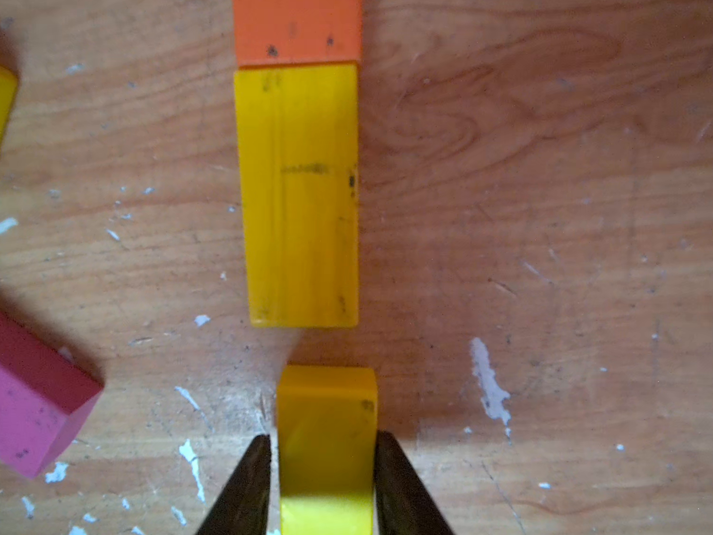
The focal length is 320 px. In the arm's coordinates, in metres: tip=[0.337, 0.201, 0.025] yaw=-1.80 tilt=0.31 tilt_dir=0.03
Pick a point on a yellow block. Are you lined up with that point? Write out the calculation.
Yellow block: pixel (324, 401)
Spot straight below the gripper: (326, 451)
Error right in the image ≈ 0.001 m
Error up in the image ≈ 0.020 m
Image right, in the arm's axes = (cos(yaw), sin(yaw)) = (cos(-1.80), sin(-1.80)) = (-0.227, -0.974)
Image up, in the arm's axes = (-sin(yaw), cos(yaw)) = (0.974, -0.227)
Move = error right × image right + error up × image up = 0.001 × (-0.227, -0.974) + 0.020 × (0.974, -0.227) = (0.019, -0.006) m
New position = tip + move = (0.337, 0.201) + (0.019, -0.006) = (0.356, 0.195) m
Length of the move = √(0.019² + (-0.006)²) = 0.01992 m
Lined up (within 0.02 m)? 0.01992 < 0.02, so yes
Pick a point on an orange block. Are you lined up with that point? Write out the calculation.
Orange block: pixel (297, 28)
Spot straight below the gripper: (326, 451)
Error right in the image ≈ -0.006 m
Error up in the image ≈ 0.104 m
Image right, in the arm's axes = (cos(yaw), sin(yaw)) = (cos(-1.80), sin(-1.80)) = (-0.227, -0.974)
Image up, in the arm's axes = (-sin(yaw), cos(yaw)) = (0.974, -0.227)
Move = error right × image right + error up × image up = -0.006 × (-0.227, -0.974) + 0.104 × (0.974, -0.227) = (0.103, -0.018) m
New position = tip + move = (0.337, 0.201) + (0.103, -0.018) = (0.440, 0.183) m
Length of the move = √(0.103² + (-0.018)²) = 0.105 m
Lined up (within 0.02 m)? 0.105 ≥ 0.02, so no
